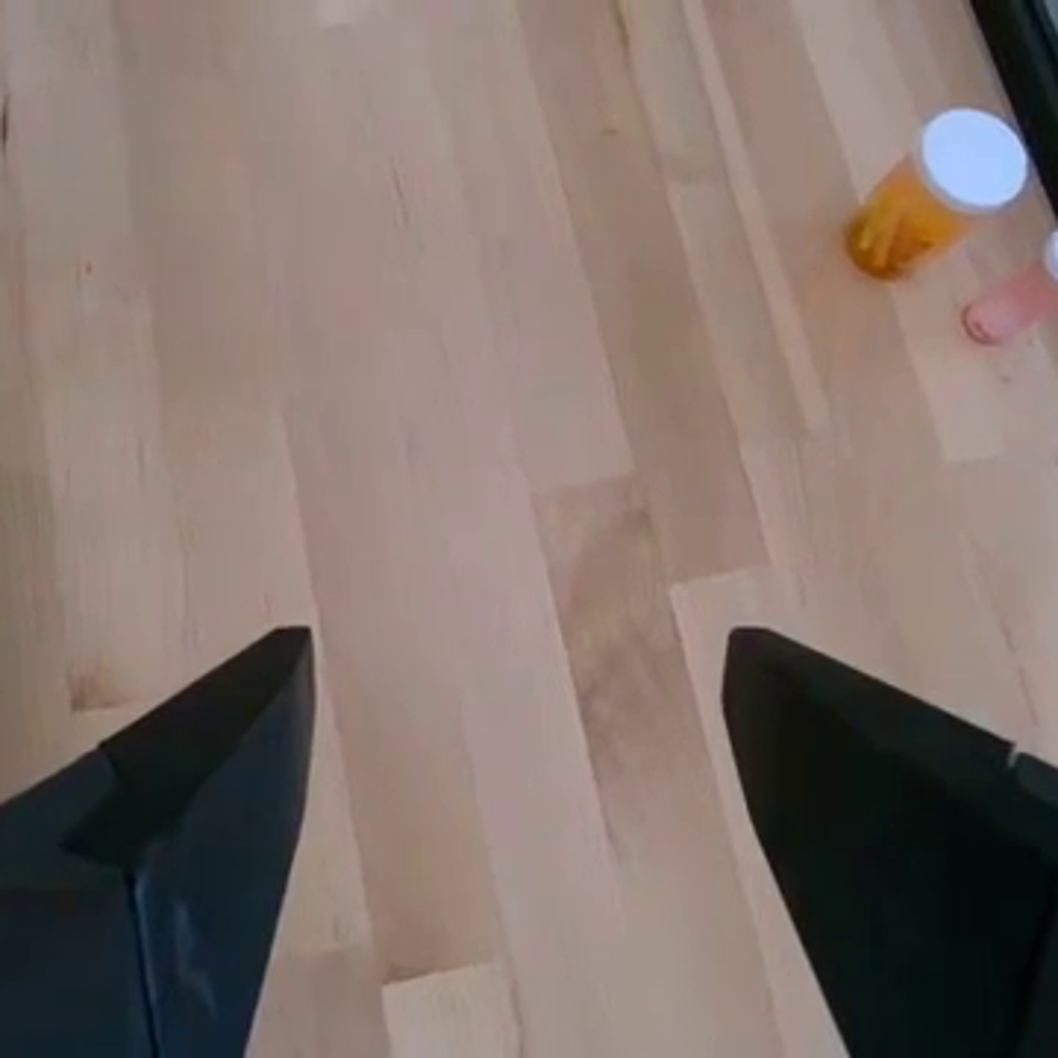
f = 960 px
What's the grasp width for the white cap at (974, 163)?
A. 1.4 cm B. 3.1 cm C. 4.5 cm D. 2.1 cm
C

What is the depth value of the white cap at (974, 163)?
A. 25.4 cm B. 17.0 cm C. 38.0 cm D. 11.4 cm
C

